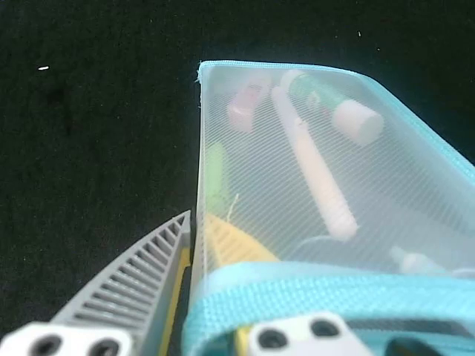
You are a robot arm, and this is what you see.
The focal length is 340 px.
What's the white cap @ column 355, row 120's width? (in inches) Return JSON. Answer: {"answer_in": 1.3}
